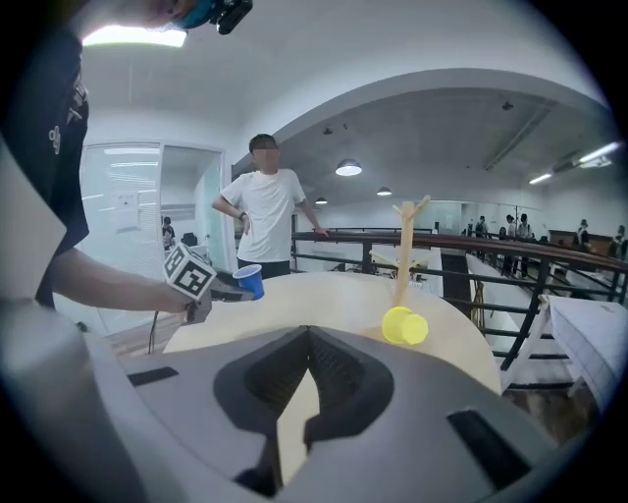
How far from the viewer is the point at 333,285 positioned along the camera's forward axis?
730 millimetres

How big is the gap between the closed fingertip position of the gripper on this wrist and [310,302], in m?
0.487

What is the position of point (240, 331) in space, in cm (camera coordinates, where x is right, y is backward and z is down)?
(-21.3, -39.2, 23.7)

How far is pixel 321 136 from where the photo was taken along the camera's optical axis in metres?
2.958

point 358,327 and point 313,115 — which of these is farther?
point 313,115

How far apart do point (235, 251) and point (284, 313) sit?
2093 mm

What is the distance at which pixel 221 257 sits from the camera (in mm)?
2256

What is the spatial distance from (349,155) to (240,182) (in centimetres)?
413.2

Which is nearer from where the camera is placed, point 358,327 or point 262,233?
point 358,327

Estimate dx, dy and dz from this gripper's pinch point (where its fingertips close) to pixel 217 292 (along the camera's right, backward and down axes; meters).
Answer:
(-0.190, -0.167, 0.029)

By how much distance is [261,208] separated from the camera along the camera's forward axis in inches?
38.22

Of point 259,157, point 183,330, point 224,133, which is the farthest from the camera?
point 224,133

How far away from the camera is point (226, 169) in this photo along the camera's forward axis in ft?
6.344

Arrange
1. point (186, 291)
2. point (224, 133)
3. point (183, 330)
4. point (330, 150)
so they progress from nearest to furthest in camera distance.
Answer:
point (186, 291), point (183, 330), point (224, 133), point (330, 150)

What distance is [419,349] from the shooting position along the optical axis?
0.926 feet

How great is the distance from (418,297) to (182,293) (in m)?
0.770

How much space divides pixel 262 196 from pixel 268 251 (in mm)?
385

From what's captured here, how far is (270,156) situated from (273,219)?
438 millimetres

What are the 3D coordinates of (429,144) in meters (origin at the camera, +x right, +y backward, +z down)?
(3.202, -2.859, -2.941)

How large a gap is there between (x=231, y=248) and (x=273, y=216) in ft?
5.137

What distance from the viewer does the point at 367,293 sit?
62.2 cm

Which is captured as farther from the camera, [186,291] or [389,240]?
[389,240]

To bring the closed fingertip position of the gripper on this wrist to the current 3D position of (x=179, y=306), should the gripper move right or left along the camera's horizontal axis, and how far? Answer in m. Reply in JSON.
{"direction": "left", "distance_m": 0.263}

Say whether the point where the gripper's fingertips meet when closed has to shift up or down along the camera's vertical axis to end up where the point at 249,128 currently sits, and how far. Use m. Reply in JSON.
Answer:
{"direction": "up", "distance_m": 1.871}

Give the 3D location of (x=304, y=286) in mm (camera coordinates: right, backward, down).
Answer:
(-35, -726, 167)

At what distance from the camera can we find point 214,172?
79.81 inches

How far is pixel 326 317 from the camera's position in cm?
46.4
